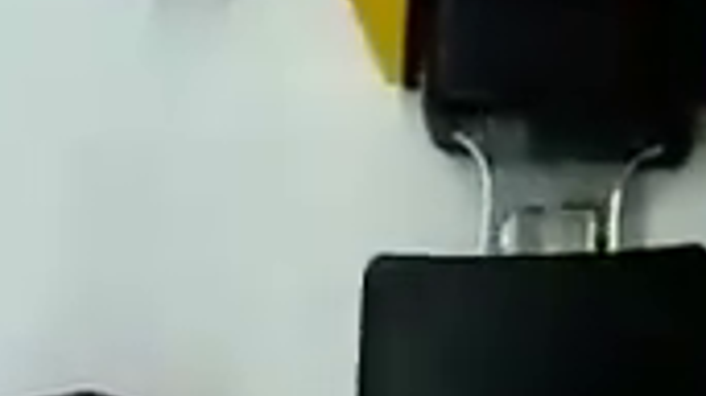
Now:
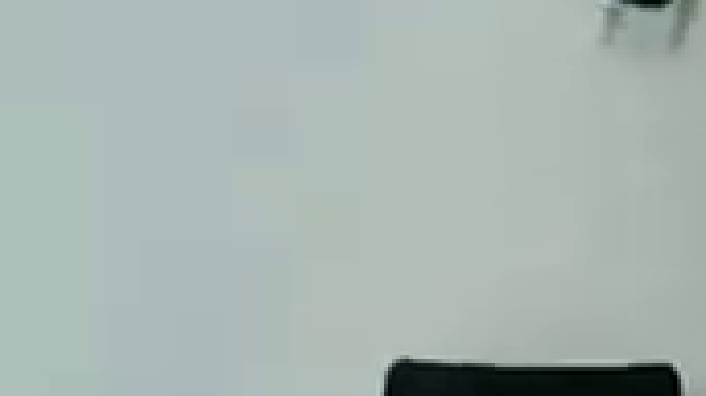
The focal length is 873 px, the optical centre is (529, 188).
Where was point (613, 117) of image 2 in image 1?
[146, 112]
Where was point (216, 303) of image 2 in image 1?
out of view
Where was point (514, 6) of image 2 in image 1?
[72, 9]
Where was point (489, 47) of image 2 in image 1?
[45, 59]
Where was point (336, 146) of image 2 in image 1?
out of view
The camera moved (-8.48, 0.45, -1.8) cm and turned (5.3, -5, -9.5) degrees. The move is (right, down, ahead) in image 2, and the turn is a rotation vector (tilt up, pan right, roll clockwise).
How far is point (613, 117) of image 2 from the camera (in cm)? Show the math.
Match in image 1: (146, 112)
Lens distortion: too large to triangulate
Depth ≈ 20.3 cm
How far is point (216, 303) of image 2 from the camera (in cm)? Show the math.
Match in image 1: out of view, so can't triangulate
Depth ≈ 18.2 cm
